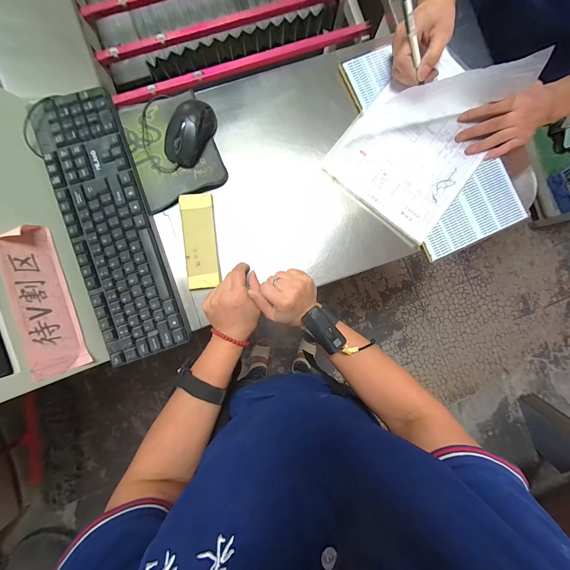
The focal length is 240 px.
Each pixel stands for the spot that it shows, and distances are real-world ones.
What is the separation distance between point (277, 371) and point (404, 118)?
3.914 ft

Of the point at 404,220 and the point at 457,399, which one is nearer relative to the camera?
the point at 404,220

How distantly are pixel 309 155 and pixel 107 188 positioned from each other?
33.3 centimetres

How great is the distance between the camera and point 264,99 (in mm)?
428

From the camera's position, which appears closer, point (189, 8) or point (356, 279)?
point (189, 8)

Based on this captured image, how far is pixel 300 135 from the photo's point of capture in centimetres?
43.0

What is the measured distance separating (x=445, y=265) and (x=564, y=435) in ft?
2.985

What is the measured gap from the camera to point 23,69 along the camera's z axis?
46.1cm

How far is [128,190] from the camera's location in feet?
1.252

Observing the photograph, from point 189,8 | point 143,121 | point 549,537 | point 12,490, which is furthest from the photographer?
point 12,490

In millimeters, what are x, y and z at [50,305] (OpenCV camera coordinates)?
(-320, 28, 333)

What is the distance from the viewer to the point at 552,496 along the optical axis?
3.124 feet

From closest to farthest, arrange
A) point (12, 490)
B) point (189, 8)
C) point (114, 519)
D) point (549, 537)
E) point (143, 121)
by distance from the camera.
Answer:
point (549, 537)
point (114, 519)
point (143, 121)
point (189, 8)
point (12, 490)

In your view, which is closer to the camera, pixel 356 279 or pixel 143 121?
pixel 143 121

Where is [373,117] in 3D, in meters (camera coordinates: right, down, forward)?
(0.152, -0.286, 0.417)

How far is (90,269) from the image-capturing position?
378mm

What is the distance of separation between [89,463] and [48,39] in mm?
1764

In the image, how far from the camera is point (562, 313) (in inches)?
55.66

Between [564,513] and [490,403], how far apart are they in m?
0.535

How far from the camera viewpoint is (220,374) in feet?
1.179

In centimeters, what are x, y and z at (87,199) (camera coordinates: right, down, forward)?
(-30.6, -13.3, 37.8)

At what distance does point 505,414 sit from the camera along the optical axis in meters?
1.359

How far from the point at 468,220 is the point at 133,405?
5.415ft
